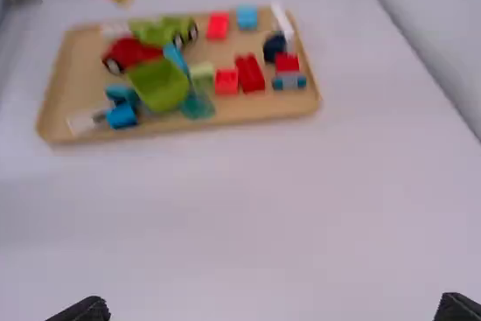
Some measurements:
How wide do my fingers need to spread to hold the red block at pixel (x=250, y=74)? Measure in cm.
It measures about 3.2 cm.
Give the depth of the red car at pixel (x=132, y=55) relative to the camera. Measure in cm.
50.0 cm, roughly.
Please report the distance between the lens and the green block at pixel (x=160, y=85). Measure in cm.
I'd say 46.9 cm.
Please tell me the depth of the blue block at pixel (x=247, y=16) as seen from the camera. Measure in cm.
The depth is 57.1 cm.
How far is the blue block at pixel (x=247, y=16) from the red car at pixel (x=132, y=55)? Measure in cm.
About 20.1 cm, straight-line.
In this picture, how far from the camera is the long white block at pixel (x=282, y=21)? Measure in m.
Roughly 0.529 m from the viewpoint.
